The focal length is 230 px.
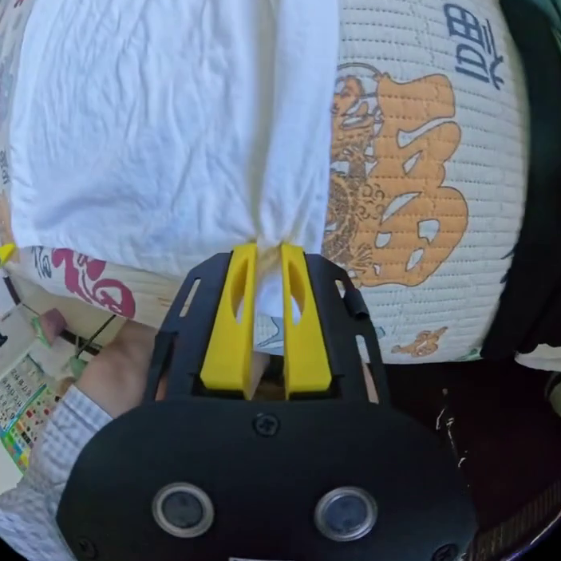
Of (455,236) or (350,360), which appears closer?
(350,360)

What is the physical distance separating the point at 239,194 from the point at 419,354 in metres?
0.254

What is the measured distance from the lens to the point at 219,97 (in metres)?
0.118

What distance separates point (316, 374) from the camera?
65 mm

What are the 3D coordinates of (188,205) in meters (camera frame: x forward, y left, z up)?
(0.164, 0.074, 0.059)

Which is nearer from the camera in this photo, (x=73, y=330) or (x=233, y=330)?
(x=233, y=330)

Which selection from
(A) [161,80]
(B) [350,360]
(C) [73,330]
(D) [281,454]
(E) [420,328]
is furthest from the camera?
(C) [73,330]

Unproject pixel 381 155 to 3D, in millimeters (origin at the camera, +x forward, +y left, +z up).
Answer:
(125, -68, 80)

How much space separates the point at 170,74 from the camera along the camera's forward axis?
0.109 m

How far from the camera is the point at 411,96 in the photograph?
0.329 ft

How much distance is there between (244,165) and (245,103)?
0.144 feet

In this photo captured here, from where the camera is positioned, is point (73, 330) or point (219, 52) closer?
point (219, 52)

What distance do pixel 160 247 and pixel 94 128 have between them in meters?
0.136

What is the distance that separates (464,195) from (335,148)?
0.106m

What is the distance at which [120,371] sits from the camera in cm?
37.2

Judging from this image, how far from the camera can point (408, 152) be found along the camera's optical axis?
120 mm

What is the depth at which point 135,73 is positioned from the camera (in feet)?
0.350

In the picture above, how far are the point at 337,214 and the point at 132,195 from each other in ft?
0.583

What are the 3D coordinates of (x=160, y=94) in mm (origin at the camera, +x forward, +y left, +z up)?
(118, 91, 138)

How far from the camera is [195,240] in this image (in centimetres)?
18.1

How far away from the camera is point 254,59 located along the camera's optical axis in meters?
0.101

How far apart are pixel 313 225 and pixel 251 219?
46mm

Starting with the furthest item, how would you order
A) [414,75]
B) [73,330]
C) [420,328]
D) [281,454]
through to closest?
[73,330], [420,328], [414,75], [281,454]
